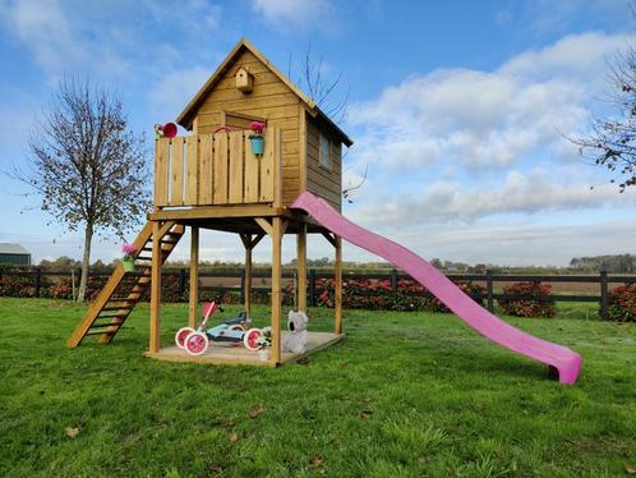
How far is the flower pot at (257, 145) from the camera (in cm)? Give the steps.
Opposite edges: (257, 134), (257, 155)
Actual size: about 31.9 cm
Size in pixels = 155 - 134 = 21 px
Focal length: about 490 px
Depth = focal length * actual size / size in pixels = 490 * 31.9 / 21 = 744.3 cm
